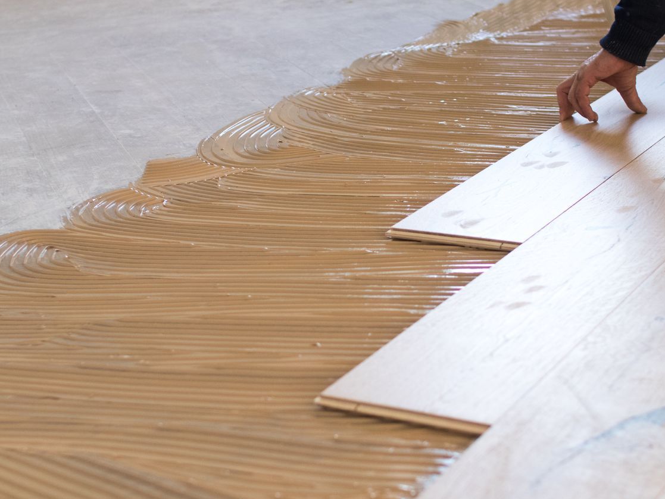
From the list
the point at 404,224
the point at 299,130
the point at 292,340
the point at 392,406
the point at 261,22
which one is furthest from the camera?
the point at 261,22

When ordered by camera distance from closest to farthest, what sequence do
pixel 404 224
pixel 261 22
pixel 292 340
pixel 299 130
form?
pixel 292 340 → pixel 404 224 → pixel 299 130 → pixel 261 22

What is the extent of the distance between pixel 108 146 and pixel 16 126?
0.33 meters

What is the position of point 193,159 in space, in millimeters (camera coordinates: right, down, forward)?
(-275, -177, 2074)

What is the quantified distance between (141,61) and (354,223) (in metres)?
1.47

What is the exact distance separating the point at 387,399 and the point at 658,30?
98 centimetres

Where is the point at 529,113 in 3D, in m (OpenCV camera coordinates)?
(0.42, -0.29, 2.19)

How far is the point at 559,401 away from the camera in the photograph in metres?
1.09

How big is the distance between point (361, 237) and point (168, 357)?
432 millimetres

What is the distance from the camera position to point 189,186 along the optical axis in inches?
76.1

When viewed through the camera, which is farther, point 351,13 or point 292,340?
point 351,13

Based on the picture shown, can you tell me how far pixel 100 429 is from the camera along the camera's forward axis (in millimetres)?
1179

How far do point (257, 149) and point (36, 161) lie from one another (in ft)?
1.50

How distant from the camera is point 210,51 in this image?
119 inches

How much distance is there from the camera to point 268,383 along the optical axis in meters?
1.25

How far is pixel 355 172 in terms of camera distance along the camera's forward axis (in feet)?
6.34

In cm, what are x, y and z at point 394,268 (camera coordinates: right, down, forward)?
(9, 3, 152)

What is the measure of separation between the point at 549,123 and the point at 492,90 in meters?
0.32

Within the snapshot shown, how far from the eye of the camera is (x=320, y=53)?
290cm

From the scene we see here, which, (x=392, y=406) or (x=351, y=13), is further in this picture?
(x=351, y=13)

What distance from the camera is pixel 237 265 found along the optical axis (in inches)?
62.3

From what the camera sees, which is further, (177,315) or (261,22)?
(261,22)

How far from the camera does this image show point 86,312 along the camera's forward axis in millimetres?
1476
